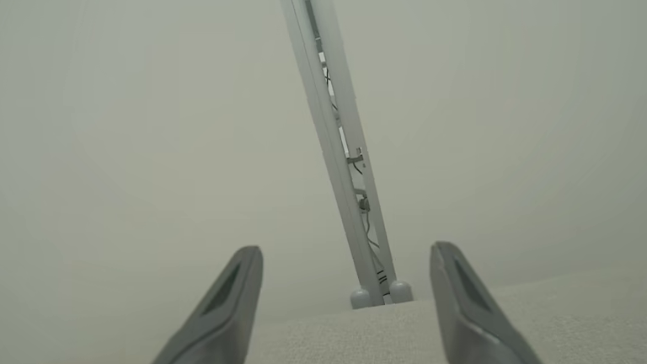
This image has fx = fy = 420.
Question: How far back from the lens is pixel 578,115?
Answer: Close to 0.593 meters.

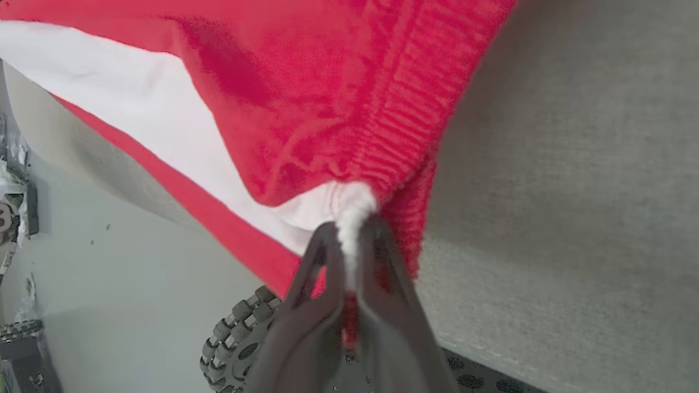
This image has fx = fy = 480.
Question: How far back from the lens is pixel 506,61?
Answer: Close to 0.109 meters.

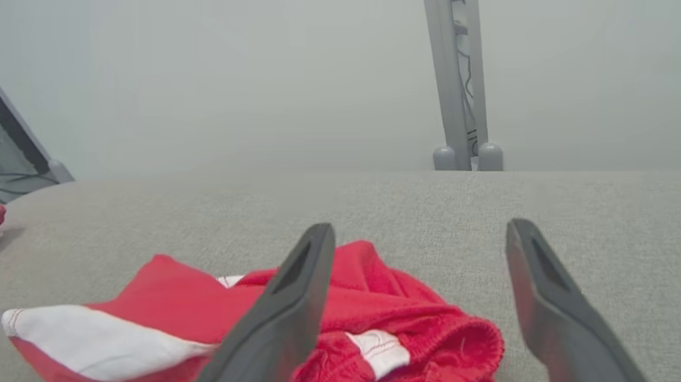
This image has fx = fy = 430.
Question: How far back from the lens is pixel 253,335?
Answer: Close to 0.073 meters.

